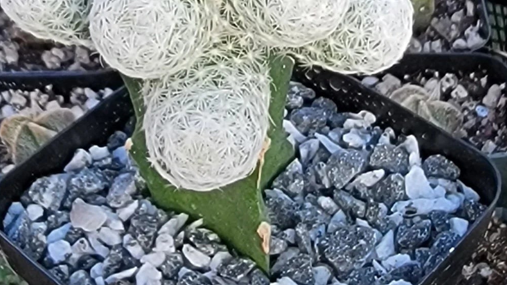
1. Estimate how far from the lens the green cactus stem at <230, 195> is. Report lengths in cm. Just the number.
33.0
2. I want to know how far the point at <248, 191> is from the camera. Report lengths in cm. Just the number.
32.8
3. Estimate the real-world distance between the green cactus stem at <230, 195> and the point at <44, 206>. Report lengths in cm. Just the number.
4.2
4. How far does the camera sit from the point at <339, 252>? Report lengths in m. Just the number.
0.338
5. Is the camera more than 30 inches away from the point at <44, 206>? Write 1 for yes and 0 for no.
0
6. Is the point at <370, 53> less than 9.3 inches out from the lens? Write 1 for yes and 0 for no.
0
